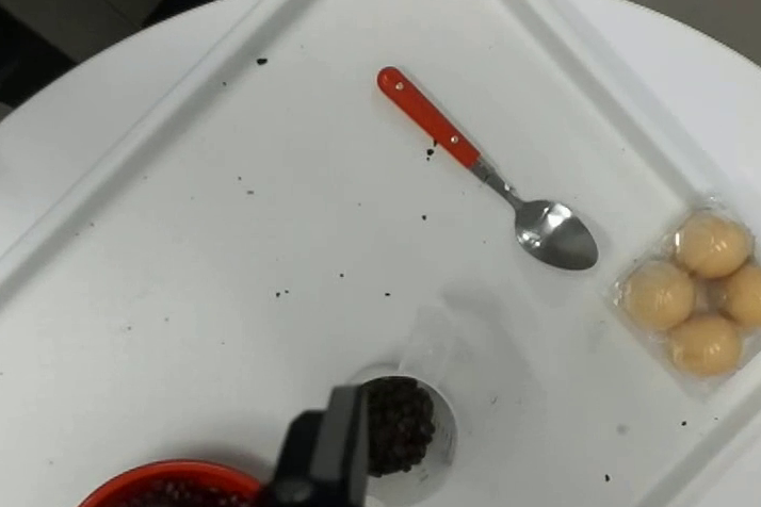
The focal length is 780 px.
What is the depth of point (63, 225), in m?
0.502
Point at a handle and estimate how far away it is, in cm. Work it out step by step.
Location: (393, 85)
Edge pixels: (381, 70), (473, 163)
Apparent span = √((473 − 381)² + (163 − 70)²) = 131 px
Actual span ≈ 8.7 cm
Depth = focal length × actual span / apparent span = 780 × 8.7 / 131 = 51.8 cm
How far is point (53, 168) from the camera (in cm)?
51.8
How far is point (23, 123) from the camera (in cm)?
51.4
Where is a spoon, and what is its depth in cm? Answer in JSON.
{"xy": [554, 236], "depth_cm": 53.9}
